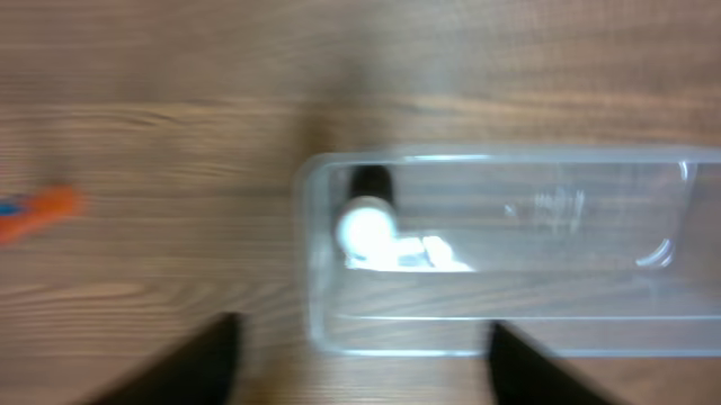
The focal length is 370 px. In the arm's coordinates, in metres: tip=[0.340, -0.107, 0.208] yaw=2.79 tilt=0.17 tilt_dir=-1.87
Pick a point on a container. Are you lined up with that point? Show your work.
Container: at (557, 240)
Going straight down, the gripper lands at: (362, 216)
Error right in the picture ≈ 0.167 m
Error up in the picture ≈ -0.058 m
Picture right, in the arm's axes = (cos(yaw), sin(yaw)) = (cos(2.79), sin(2.79)) = (-0.939, 0.344)
Picture up, in the arm's axes = (-sin(yaw), cos(yaw)) = (-0.344, -0.939)
Move = error right * picture right + error up * picture up = 0.167 * (-0.939, 0.344) + (-0.058) * (-0.344, -0.939) = (-0.137, 0.112) m
Target = tip + move = (0.340, -0.107) + (-0.137, 0.112) = (0.203, 0.005) m
Distance to move = sqrt((-0.137)^2 + 0.112^2) = 0.177 m
Lined up (within 0.02 m)? 0.177 >= 0.02, so no
